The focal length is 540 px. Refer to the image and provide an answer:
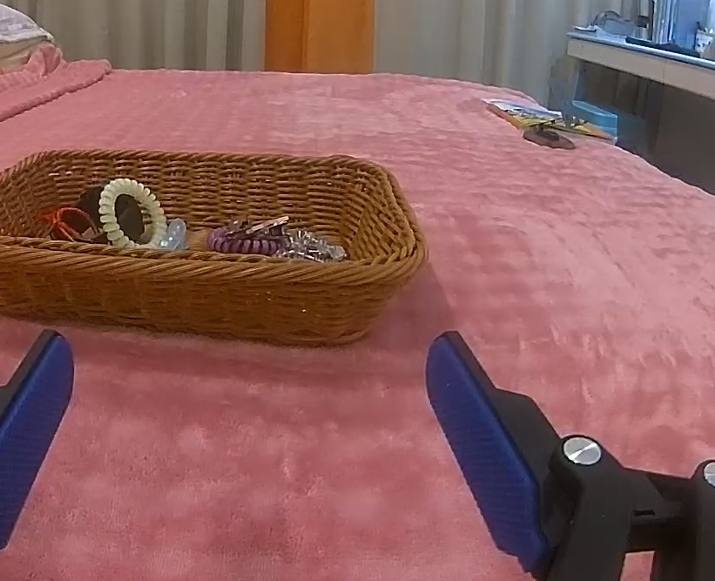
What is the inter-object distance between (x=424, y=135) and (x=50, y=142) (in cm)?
54.8

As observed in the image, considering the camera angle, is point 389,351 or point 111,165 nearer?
point 389,351

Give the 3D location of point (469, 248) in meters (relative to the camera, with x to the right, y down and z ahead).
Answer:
(0.093, -0.032, 0.436)

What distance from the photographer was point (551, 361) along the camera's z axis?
0.306 metres

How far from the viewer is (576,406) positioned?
269 millimetres

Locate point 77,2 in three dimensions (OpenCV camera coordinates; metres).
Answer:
(-1.106, -1.150, 1.718)

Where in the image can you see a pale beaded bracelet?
[131, 214]

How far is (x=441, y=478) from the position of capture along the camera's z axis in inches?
8.80

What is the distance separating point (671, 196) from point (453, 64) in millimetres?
1594

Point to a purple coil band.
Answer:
[243,244]

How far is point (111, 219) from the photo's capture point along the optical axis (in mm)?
301

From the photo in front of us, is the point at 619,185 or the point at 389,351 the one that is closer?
the point at 389,351

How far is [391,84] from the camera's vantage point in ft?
4.233

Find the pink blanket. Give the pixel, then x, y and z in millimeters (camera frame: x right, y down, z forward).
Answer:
[562,266], at (168, -14, 418)

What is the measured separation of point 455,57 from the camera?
2.009 metres

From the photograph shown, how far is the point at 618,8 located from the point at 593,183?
1858 millimetres

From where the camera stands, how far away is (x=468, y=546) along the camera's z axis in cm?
19.2

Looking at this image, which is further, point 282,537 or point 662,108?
point 662,108

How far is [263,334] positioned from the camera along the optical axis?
0.968ft

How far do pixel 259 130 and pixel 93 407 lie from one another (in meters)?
0.581
